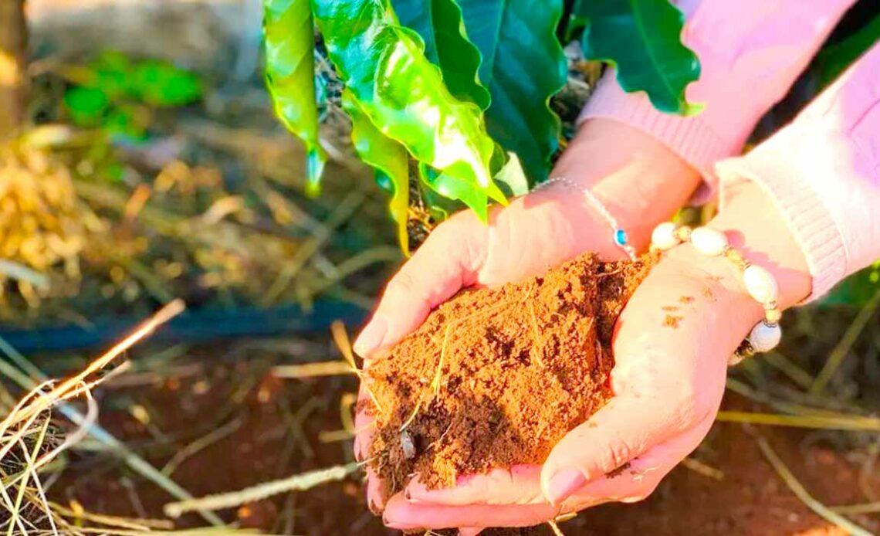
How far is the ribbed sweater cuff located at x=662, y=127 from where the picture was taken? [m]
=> Close to 0.656 metres.
